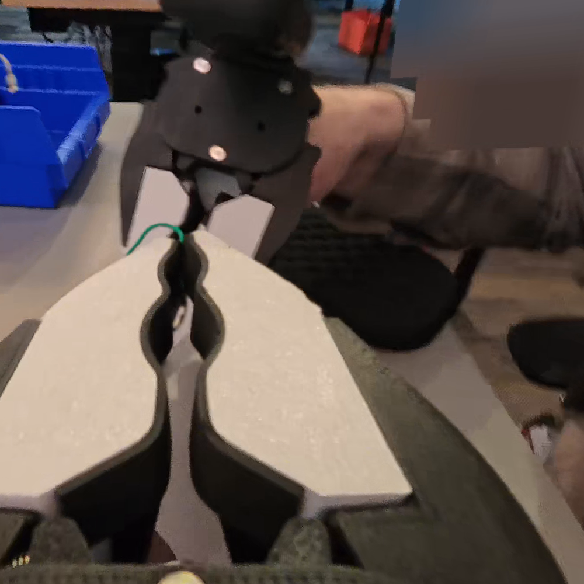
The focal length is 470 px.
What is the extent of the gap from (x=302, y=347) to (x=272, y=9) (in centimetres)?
10.4

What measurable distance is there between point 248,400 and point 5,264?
1.166 feet

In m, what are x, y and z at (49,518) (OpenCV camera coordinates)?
(-0.032, 0.029, 0.056)

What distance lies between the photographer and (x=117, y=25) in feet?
4.868

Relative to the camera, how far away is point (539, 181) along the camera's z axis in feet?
1.285

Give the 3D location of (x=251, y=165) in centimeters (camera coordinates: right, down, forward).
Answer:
(-2.1, -5.8, 21.4)

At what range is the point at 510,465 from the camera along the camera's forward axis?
0.301 m

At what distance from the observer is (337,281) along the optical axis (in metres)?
0.374

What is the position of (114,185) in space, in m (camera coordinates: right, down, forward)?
(-0.192, -0.115, 0.471)

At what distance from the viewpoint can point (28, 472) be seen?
0.060 meters

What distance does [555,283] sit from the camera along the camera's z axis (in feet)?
6.412

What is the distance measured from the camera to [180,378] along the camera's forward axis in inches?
11.70

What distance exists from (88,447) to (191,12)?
13.1cm

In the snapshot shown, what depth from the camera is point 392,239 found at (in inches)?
16.93

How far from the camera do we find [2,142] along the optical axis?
0.356 metres
